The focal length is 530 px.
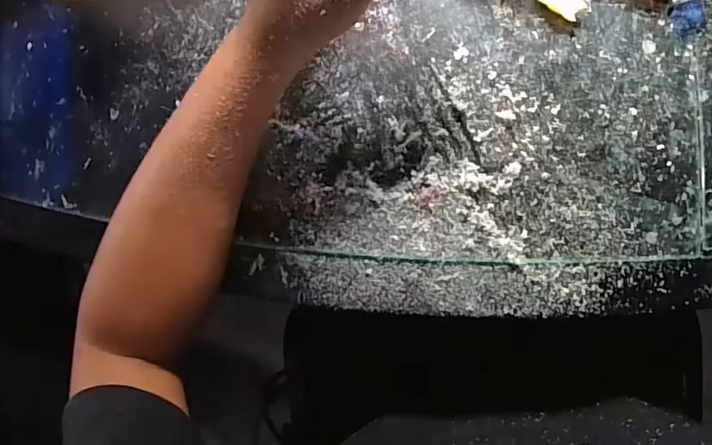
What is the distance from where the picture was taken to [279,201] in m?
0.323

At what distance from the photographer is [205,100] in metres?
0.267

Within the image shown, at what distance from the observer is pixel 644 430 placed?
281 mm

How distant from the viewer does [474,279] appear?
30.0 cm

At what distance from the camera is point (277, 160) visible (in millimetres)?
324

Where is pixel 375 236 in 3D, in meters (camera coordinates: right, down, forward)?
(0.011, 0.008, 0.310)

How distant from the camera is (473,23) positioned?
29.8cm

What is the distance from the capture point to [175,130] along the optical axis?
0.276 metres

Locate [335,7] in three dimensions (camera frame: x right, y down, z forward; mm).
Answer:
(-13, -100, 240)

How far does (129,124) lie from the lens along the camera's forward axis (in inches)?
13.81

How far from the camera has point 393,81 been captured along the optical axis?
1.010 feet

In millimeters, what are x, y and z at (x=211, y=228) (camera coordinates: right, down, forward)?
(-81, 6, 290)
